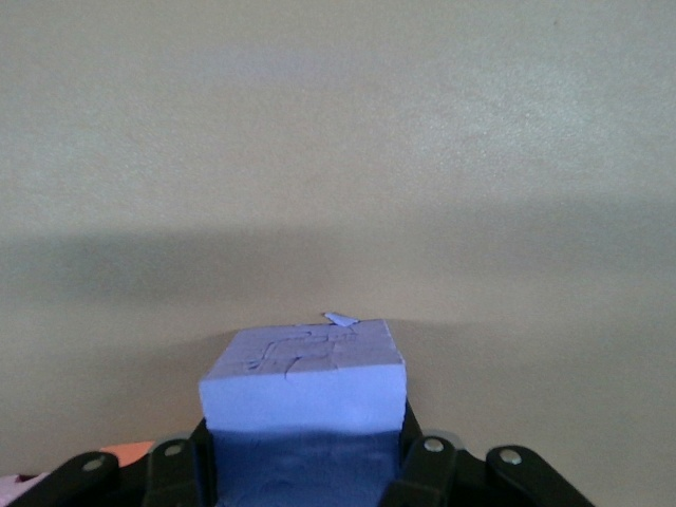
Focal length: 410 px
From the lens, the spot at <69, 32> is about 6 inches away.
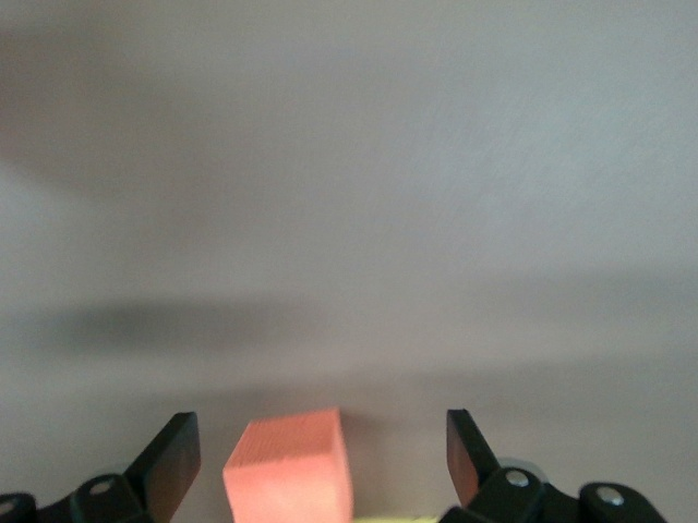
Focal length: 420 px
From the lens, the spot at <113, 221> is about 11 inches away.
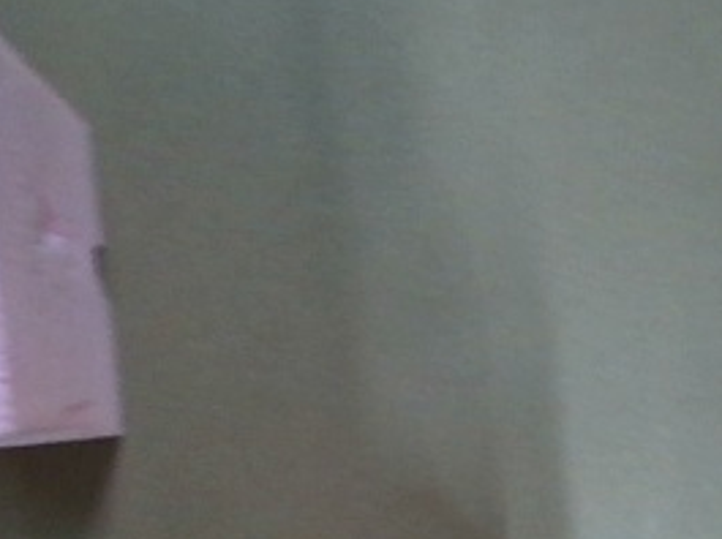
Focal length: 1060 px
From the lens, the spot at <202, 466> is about 8 inches away.
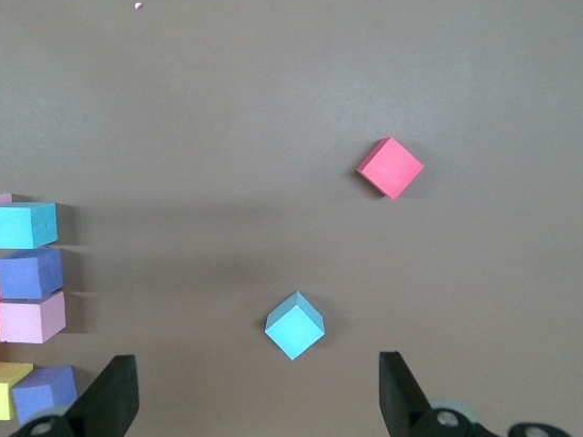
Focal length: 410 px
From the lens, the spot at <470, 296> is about 25 inches away.
